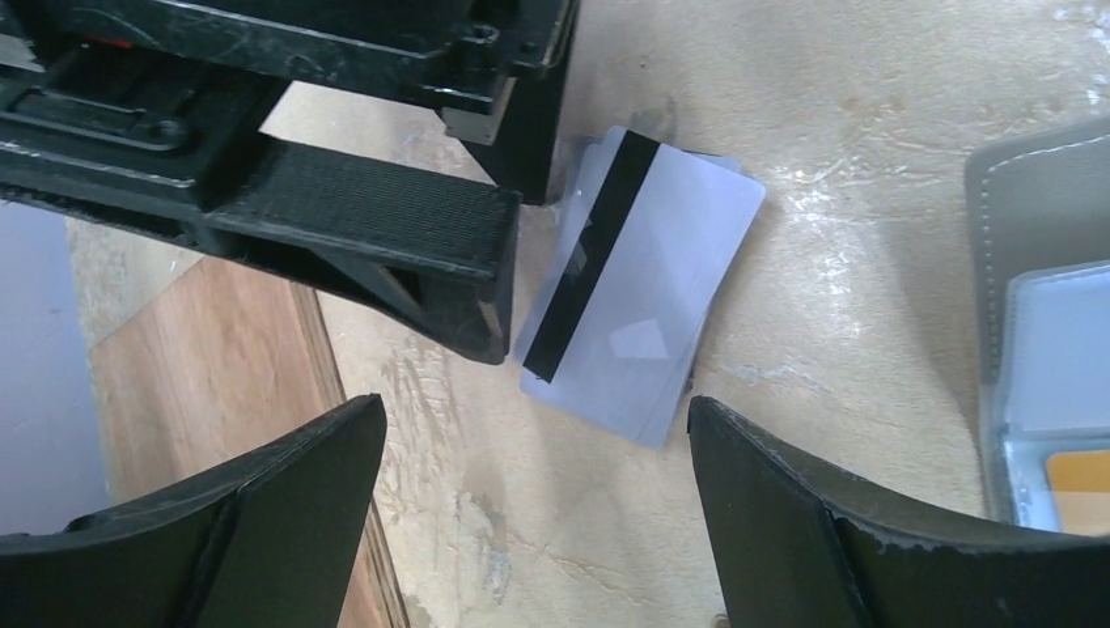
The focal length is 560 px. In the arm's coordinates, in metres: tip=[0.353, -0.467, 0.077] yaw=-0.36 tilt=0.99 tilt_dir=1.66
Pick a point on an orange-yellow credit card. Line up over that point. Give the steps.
Orange-yellow credit card: at (1076, 470)
Spot straight below the gripper: (604, 395)
Gap right in the picture ~ 0.117 m
Gap up in the picture ~ -0.010 m
Picture right, in the arm's axes = (cos(yaw), sin(yaw)) = (cos(-0.36), sin(-0.36)) = (0.936, -0.352)
Picture up, in the arm's axes = (-sin(yaw), cos(yaw)) = (0.352, 0.936)
Move = gap right * picture right + gap up * picture up = 0.117 * (0.936, -0.352) + (-0.010) * (0.352, 0.936) = (0.106, -0.051) m
Target = tip + move = (0.353, -0.467) + (0.106, -0.051) = (0.459, -0.518) m
Length of the move = sqrt(0.106**2 + (-0.051)**2) = 0.118 m
Lined up before moving (within 0.02 m)? 0.118 >= 0.02, so no
